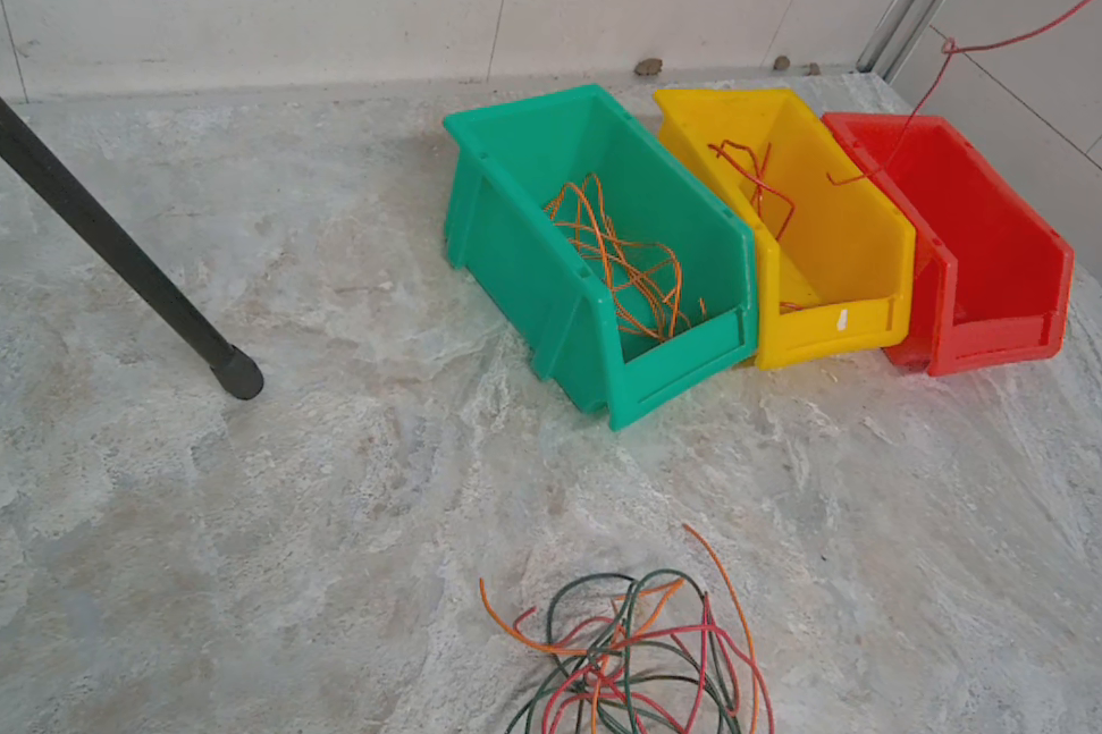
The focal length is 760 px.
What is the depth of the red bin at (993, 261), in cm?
54.3
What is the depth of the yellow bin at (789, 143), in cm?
49.8
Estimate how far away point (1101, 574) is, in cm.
44.1
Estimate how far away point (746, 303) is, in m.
0.42
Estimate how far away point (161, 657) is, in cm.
29.4
